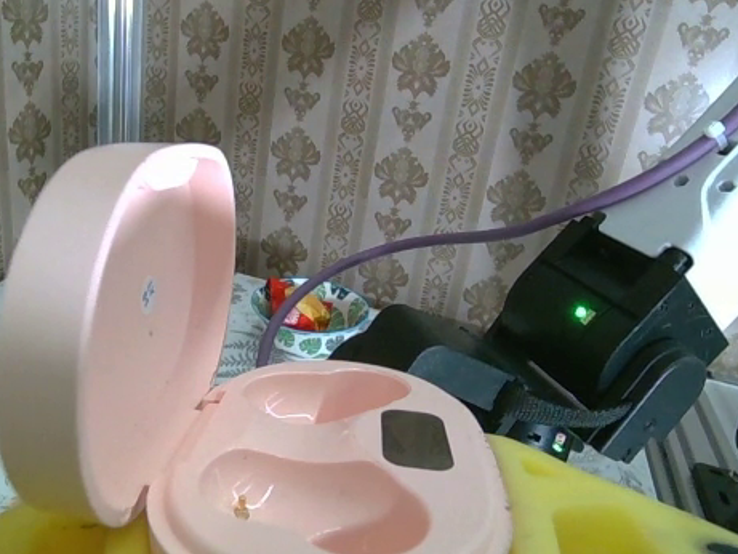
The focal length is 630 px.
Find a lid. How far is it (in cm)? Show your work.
Pixel: (112, 322)
Endpoints: (78, 515), (143, 145)
Apparent span = √((143 - 78)² + (515 - 145)²) = 376 px
True span ≈ 3.6 cm
Distance from the camera = focal length · true span / apparent span = 630 · 3.6 / 376 = 6.0 cm
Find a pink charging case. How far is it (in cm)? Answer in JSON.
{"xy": [319, 497], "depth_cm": 7.0}
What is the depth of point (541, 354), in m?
0.282
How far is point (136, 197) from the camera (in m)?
0.067
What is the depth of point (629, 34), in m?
0.654
